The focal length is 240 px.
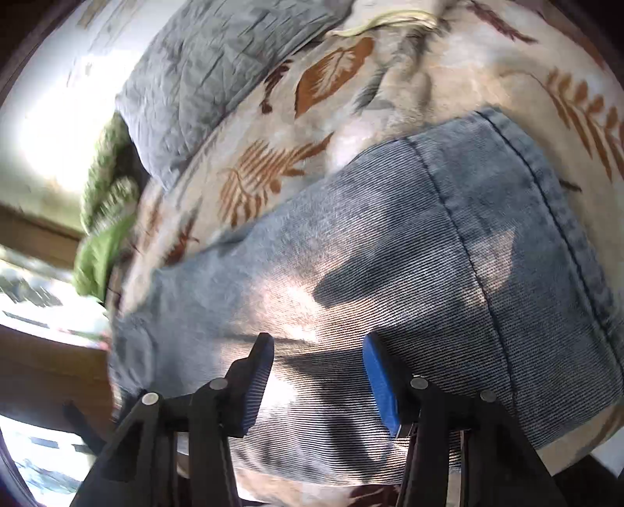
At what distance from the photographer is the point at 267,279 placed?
165 millimetres

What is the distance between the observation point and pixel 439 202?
0.104 metres

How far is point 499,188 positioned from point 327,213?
3.98 inches

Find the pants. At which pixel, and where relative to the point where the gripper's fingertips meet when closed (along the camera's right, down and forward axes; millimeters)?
[409, 254], offset (44, -46, -20)

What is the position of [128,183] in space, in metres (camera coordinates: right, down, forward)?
(-0.543, -0.266, 0.497)

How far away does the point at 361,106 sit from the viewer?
0.144m

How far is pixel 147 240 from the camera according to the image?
0.449m

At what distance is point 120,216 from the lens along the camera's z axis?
490mm

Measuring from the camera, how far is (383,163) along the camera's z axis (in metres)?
0.119

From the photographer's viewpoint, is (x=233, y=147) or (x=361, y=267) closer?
(x=361, y=267)

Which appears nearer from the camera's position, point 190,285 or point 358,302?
point 358,302

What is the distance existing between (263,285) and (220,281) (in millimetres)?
55

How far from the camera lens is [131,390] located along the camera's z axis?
0.851ft

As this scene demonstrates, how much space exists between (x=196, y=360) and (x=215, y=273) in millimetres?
85

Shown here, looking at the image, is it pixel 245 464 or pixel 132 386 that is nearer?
pixel 245 464

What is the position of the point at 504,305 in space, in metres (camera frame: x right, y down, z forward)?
(0.082, 0.013, 0.080)

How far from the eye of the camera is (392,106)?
0.405 ft

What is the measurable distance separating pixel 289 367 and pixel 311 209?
0.324 ft
